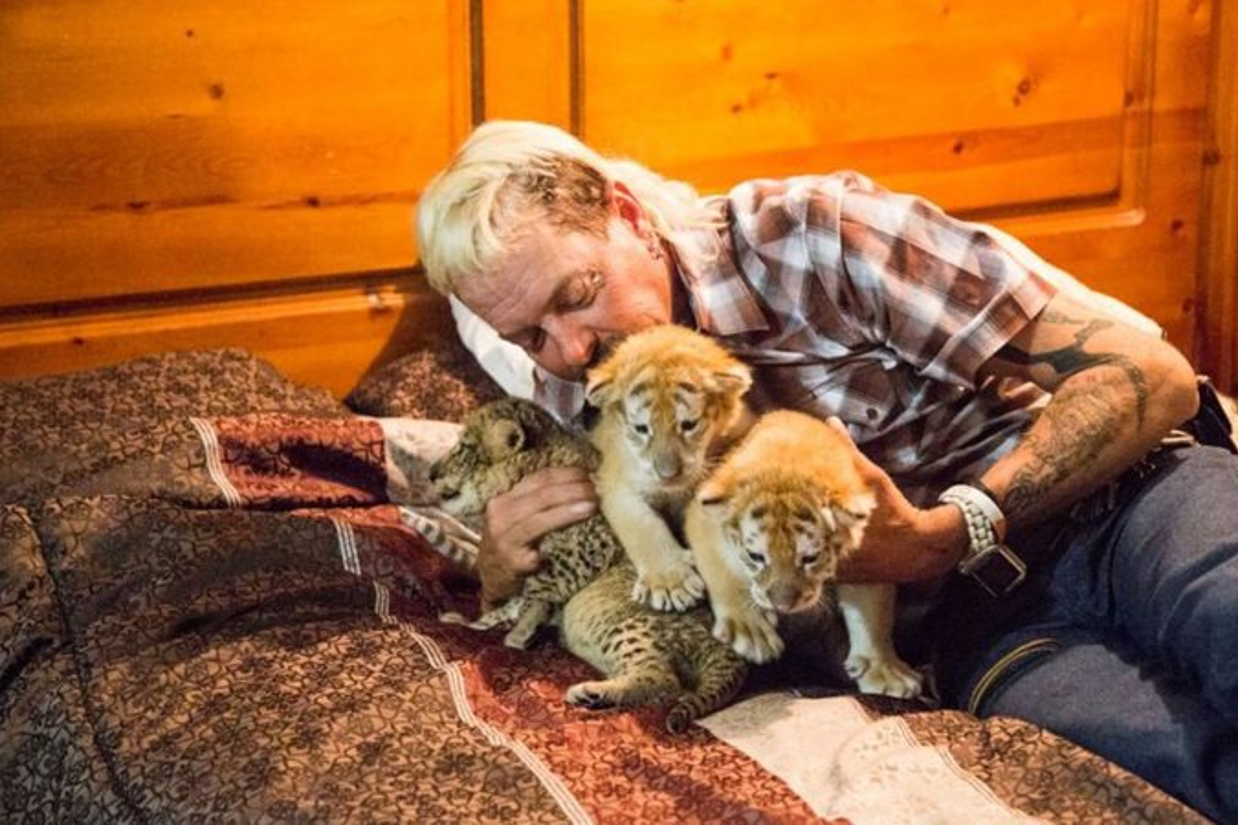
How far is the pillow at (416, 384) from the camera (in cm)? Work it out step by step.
Edges: (355, 412), (477, 362)
Physical size: about 22.2 cm
Size in pixels = sqrt((477 - 355)^2 + (412 - 362)^2) = 132 px
Focal length: about 1730 px
Depth = focal length * physical size / size in pixels = 1730 * 22.2 / 132 = 291.0 cm
